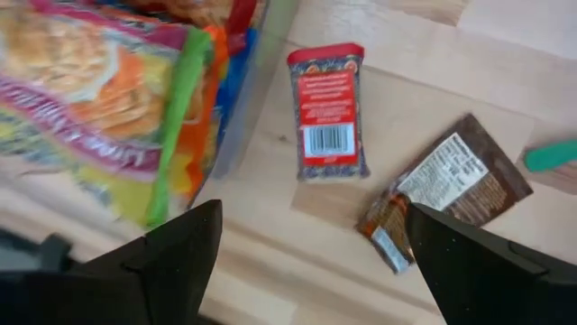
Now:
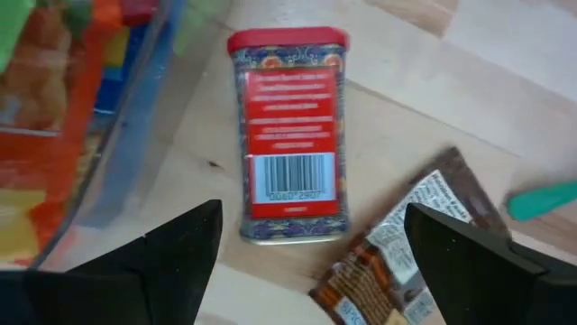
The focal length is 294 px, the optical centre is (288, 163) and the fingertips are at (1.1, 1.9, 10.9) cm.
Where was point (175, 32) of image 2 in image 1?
[256, 54]
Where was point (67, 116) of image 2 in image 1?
[202, 111]
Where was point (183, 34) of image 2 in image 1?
[261, 54]
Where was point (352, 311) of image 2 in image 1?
[383, 235]
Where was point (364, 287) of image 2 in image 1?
[394, 219]
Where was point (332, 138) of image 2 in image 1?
[351, 114]
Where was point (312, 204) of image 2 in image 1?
[339, 157]
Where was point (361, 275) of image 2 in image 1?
[391, 212]
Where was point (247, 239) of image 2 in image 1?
[302, 178]
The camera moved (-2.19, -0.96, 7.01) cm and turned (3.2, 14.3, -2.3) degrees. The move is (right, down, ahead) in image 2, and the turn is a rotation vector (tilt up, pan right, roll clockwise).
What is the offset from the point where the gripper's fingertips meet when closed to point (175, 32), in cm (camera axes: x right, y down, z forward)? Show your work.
Same point in image 1: (256, 54)
Lens distortion: small
Corrected for the turn = (256, 54) rotated by (-3.2, -14.3, 2.3) degrees = (184, 64)
Shift in y = 64 - 32 = 32 px
Pixels from centre = 64 - 163 = -99 px
Depth = (focal length · move down - pixels from centre · move ahead) / shift = (294 · (-0.96) - (-99) · 7.01) / 32 = (-282.24 - (-693.99)) / 32 = 411.75 / 32 = 12.9 cm
Right of the camera = (x - centre x) · depth / focal length = (175 - 288) · 12.9 / 294 = -5.0 cm
Down from the camera = (y - centre y) · depth / focal length = (32 - 163) · 12.9 / 294 = -5.7 cm
Offset = (right, down, depth) - fingertips = (-5.0, -5.7, 12.9) - (1.1, 1.9, 10.9) = (-6.1, -7.6, 2.0) cm
Between the fingers? no
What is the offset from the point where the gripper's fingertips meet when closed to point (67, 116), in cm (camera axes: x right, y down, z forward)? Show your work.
Same point in image 1: (202, 111)
Lens distortion: small
Corrected for the turn = (202, 111) rotated by (-3.2, -14.3, 2.3) degrees = (118, 118)
Shift in x = 118 - 67 = 51 px
Pixels from centre = 118 - 288 = -170 px
Depth = (focal length · move right - pixels from centre · move ahead) / shift = (294 · (-2.19) - (-170) · 7.01) / 51 = (-643.86 - (-1191.7)) / 51 = 547.84 / 51 = 10.7 cm
Right of the camera ≈ -8.2 cm
Down from the camera ≈ -1.8 cm
Offset = (right, down, depth) - fingertips = (-8.2, -1.8, 10.7) - (1.1, 1.9, 10.9) = (-9.3, -3.7, -0.2) cm
Between the fingers? no
